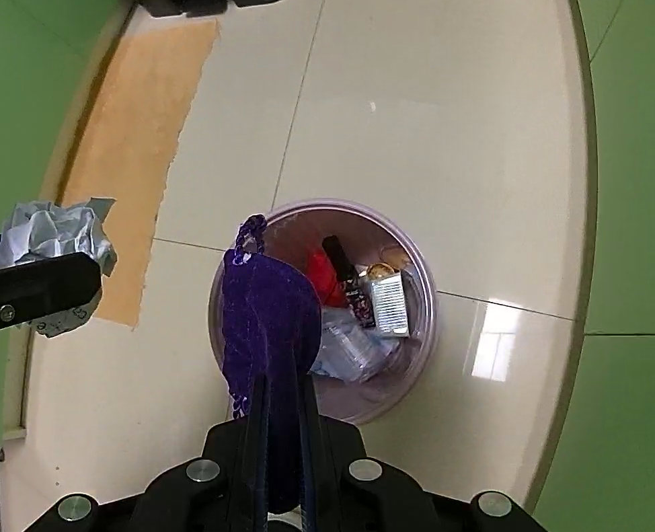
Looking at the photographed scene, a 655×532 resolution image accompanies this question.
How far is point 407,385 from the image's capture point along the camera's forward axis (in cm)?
35.0

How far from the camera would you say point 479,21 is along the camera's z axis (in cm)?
58.8

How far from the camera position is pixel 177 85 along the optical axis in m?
0.692

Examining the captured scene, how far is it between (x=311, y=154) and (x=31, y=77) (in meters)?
0.553

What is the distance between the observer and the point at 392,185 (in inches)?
22.75

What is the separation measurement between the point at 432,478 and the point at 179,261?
0.506m

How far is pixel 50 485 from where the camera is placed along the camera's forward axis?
63.4 cm

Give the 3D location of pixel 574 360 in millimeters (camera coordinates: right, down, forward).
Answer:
(346, 124, 487)

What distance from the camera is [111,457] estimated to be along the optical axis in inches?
24.07

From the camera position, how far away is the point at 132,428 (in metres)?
0.610

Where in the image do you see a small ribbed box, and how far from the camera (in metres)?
[391,304], 0.470 metres

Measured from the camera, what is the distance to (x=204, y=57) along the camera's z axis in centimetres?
69.0

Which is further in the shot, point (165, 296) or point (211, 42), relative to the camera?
point (211, 42)

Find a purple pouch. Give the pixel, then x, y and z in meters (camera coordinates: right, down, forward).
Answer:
[270, 304], at (-0.016, 0.011, 0.115)

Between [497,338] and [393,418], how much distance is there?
0.178m

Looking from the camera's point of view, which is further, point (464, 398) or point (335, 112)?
point (335, 112)

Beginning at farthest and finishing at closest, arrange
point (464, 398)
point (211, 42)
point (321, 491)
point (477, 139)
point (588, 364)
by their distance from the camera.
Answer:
point (211, 42) > point (477, 139) > point (464, 398) > point (588, 364) > point (321, 491)

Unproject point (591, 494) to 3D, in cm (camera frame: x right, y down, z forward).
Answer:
(26.7, 21.5, 29.7)

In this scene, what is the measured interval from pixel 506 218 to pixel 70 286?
543 millimetres
